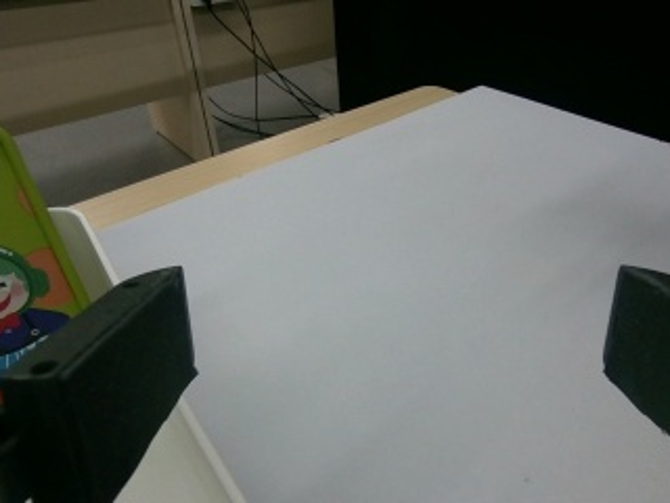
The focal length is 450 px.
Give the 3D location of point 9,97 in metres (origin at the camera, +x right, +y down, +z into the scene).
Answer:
(-0.924, -0.438, 1.331)

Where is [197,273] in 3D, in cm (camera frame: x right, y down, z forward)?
(-10.2, 1.6, 34.4)

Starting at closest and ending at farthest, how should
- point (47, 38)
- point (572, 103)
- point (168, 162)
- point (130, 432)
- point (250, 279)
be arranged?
point (130, 432)
point (250, 279)
point (572, 103)
point (47, 38)
point (168, 162)

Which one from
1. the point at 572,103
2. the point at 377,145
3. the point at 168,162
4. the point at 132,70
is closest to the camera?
the point at 377,145

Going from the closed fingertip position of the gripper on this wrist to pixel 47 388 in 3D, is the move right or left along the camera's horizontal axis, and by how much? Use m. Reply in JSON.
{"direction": "left", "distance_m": 0.052}

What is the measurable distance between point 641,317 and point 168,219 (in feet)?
1.254

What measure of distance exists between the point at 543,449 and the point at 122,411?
22.3 centimetres

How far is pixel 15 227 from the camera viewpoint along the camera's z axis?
227 mm

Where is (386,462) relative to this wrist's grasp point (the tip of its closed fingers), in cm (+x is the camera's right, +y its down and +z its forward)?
(0.9, 9.9, 11.3)

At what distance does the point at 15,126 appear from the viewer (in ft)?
4.510

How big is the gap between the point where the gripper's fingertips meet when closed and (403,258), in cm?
24.2

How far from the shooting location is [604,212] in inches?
15.42

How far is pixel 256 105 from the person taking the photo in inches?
88.90

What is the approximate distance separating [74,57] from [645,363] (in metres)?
1.656

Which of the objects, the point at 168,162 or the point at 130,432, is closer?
the point at 130,432

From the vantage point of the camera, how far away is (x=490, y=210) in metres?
0.399

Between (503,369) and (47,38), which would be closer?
(503,369)

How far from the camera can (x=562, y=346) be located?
0.277 m

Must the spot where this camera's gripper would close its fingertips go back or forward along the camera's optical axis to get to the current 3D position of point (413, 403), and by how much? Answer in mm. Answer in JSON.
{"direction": "forward", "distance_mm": 139}

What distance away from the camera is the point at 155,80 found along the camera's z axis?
155.9 centimetres

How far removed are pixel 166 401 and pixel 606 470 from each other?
227 mm

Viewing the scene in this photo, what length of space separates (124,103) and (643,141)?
1.521m

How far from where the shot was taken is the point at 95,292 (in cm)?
25.9

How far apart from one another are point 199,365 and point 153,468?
0.064 m

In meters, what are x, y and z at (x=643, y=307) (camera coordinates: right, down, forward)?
(0.057, 0.010, 0.080)

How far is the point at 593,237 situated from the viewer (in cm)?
36.4
